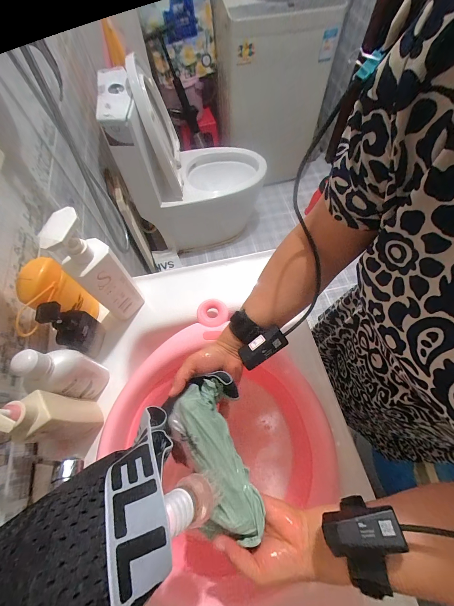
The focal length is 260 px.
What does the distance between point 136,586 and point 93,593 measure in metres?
0.022

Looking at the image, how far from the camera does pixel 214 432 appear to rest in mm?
340

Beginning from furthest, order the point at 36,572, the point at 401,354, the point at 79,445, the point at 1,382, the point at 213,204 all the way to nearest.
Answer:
the point at 213,204 → the point at 79,445 → the point at 1,382 → the point at 401,354 → the point at 36,572

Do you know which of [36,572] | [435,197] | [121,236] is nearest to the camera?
[36,572]

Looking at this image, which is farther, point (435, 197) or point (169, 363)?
point (169, 363)

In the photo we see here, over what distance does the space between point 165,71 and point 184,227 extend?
32.92 inches

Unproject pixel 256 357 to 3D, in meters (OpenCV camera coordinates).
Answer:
(0.042, 0.076, 0.358)

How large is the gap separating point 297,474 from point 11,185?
0.738 meters

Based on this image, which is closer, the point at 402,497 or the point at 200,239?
the point at 402,497

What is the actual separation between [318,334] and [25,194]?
0.740 m

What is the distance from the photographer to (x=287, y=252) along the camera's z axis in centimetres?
37.2

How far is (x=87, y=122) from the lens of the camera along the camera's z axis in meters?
0.988

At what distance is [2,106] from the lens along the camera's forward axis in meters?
0.497

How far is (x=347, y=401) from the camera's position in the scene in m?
0.635

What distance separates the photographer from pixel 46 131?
2.122ft

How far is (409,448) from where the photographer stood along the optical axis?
632 mm

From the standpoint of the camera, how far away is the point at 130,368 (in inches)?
20.21

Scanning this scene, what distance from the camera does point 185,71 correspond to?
130.1 centimetres

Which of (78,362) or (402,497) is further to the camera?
(78,362)

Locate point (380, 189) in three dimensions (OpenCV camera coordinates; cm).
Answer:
(13.6, -10.1, 22.7)

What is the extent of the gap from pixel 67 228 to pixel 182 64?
1.423m

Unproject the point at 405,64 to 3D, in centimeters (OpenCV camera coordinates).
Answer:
(12.0, -16.0, 17.2)

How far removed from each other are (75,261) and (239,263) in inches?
13.28
